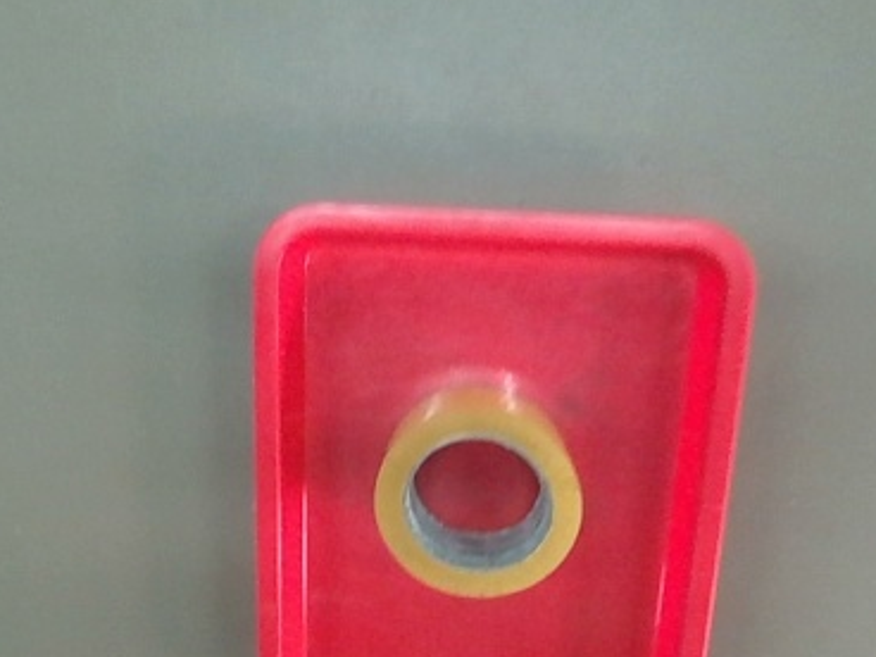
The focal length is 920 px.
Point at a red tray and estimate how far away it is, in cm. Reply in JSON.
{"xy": [593, 327], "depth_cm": 52.0}
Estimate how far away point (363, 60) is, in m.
0.49
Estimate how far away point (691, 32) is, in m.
0.48
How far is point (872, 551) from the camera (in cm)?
54.4
